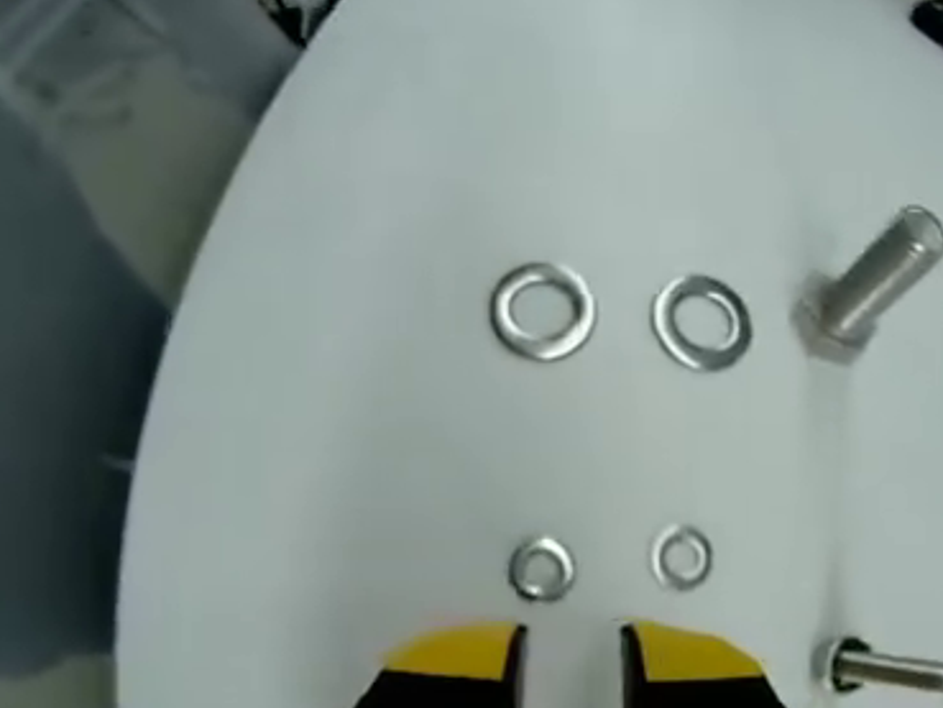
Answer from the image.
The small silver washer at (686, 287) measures 35 mm across.
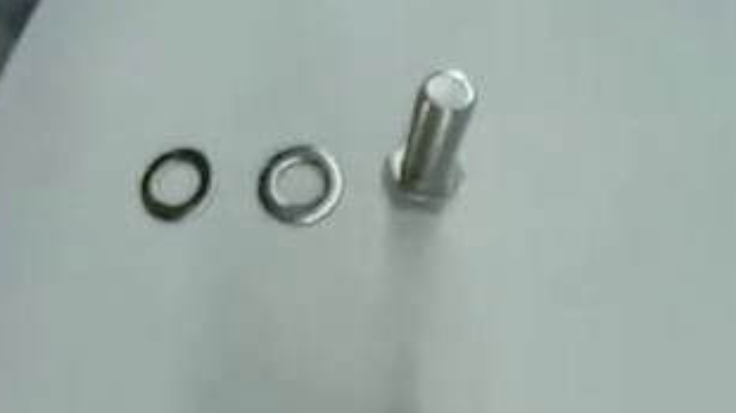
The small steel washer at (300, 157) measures 36 mm across.
